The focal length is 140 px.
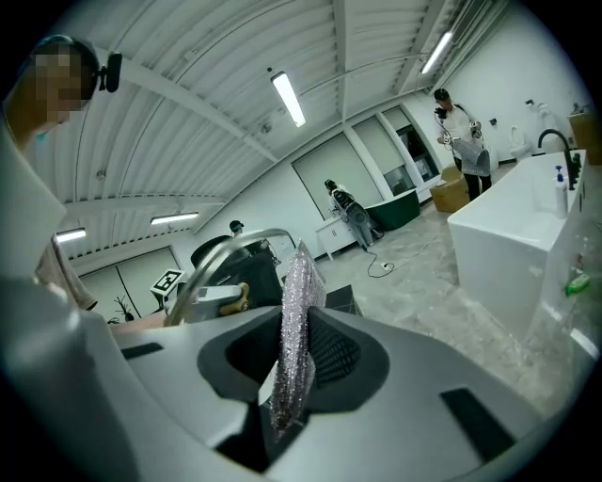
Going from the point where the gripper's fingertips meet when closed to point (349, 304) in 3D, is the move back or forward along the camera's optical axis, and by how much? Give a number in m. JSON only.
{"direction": "forward", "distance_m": 0.260}

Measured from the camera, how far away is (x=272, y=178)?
3475 mm

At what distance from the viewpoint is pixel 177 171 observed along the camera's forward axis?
71.50 inches

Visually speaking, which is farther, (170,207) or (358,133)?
(358,133)

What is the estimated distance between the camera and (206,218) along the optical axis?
403.0 centimetres

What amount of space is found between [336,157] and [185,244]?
5117 millimetres

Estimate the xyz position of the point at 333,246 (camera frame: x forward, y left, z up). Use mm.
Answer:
(2951, -699, -193)

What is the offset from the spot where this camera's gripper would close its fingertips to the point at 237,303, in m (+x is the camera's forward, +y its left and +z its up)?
(0.113, 0.101, -0.061)

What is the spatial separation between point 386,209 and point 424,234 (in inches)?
37.65

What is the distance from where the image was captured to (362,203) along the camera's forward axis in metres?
3.231

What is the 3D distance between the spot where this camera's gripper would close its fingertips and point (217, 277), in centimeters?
67.1

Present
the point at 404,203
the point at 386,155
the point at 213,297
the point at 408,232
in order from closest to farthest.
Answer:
the point at 213,297
the point at 408,232
the point at 404,203
the point at 386,155

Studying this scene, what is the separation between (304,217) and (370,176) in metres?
1.923

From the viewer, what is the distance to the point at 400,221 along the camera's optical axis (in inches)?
97.65

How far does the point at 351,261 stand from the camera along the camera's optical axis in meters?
2.421

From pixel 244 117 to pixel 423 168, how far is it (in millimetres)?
4146

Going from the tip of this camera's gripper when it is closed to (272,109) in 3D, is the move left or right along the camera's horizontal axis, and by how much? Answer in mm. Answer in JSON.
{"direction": "left", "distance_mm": 442}

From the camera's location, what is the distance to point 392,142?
276.0 centimetres

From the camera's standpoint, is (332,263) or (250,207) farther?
(250,207)

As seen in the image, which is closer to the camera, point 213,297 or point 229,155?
point 213,297

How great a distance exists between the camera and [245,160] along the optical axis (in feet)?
9.199

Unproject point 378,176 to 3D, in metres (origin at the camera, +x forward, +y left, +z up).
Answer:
(2.926, -1.826, 1.415)

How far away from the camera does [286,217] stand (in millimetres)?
3573

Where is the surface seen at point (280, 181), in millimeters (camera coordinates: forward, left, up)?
(3445, 498, 1418)

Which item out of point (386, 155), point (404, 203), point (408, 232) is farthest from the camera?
point (386, 155)

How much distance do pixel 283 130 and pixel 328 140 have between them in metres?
1.259

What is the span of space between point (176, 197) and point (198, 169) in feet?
2.674
